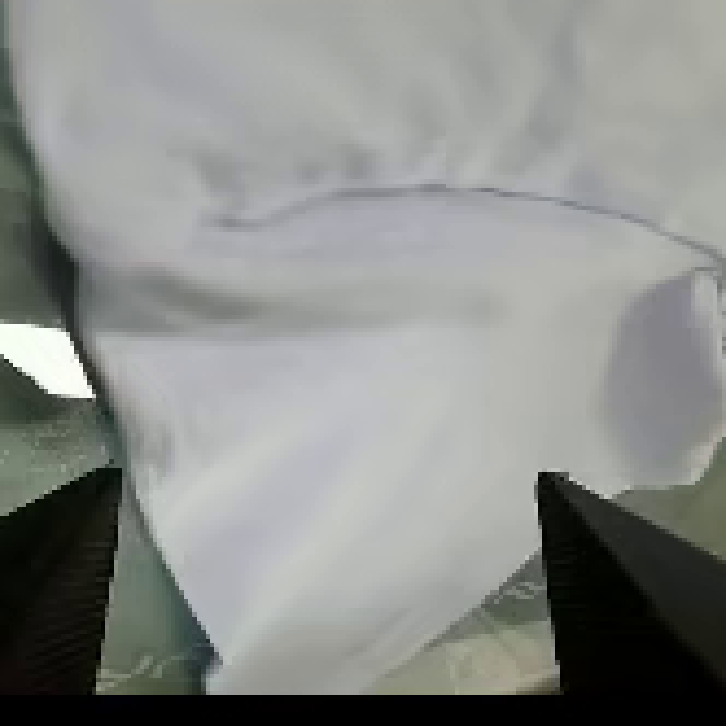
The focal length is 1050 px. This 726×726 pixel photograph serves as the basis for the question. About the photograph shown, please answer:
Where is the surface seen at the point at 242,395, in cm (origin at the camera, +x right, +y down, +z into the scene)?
(-2.3, 0.6, 19.8)

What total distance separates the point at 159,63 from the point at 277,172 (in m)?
0.032

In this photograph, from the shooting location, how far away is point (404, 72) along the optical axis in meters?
0.176

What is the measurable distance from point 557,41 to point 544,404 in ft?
0.358

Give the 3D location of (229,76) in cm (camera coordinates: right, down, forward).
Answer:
(-2.0, -4.2, 15.4)

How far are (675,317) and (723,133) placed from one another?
57 millimetres

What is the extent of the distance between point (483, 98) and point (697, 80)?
6.9cm

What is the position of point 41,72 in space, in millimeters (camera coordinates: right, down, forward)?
(-42, -38, 135)

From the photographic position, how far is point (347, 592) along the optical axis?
0.273m

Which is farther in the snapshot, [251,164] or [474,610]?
[474,610]

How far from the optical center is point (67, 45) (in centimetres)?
13.5

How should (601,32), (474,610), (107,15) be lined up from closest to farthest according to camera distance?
(107,15) → (601,32) → (474,610)

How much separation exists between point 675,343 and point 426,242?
0.403 feet

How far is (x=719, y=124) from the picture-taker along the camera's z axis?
252 millimetres

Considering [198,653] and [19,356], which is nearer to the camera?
[19,356]

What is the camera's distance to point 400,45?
17.2cm

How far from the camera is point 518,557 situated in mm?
331

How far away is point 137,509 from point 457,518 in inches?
4.33

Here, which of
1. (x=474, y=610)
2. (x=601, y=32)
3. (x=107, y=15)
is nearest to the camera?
(x=107, y=15)

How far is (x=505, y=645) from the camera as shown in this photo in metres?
0.373

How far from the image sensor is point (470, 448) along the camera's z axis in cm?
26.6

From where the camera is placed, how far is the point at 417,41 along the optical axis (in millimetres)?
174

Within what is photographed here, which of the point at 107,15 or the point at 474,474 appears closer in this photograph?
the point at 107,15
